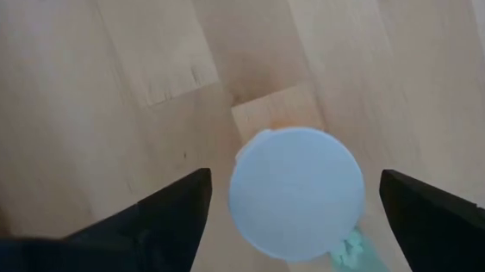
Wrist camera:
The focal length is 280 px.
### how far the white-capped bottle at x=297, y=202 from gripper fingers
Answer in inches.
0.8

